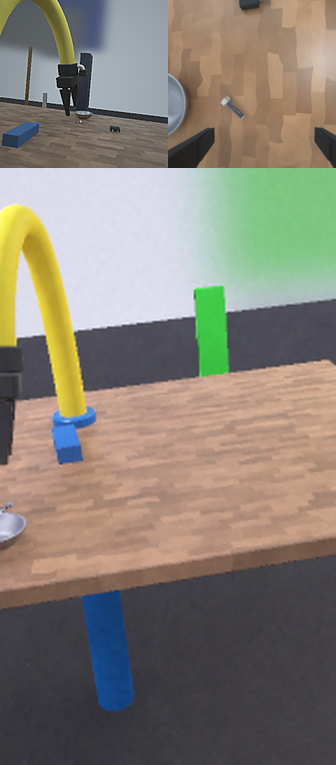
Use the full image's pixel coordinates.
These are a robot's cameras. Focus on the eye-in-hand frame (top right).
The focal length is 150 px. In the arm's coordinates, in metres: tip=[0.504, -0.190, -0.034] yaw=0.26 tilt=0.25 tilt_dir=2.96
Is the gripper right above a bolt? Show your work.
Bolt: at (232, 107)
Spot straight below the gripper: (275, 119)
Gap right in the picture ≈ -0.057 m
Gap up in the picture ≈ 0.015 m
Picture right, in the arm's axes = (cos(yaw), sin(yaw)) = (cos(0.26), sin(0.26)) = (0.966, 0.257)
Picture up, in the arm's axes = (-sin(yaw), cos(yaw)) = (-0.257, 0.966)
Move = gap right × picture right + gap up × picture up = -0.057 × (0.966, 0.257) + 0.015 × (-0.257, 0.966) = (-0.059, 0.000) m
Target = tip + move = (0.504, -0.190) + (-0.059, 0.000) = (0.445, -0.190) m
Distance to move = √((-0.059)² + 0.000²) = 0.059 m
Lined up (within 0.02 m)? 0.059 ≥ 0.02, so no
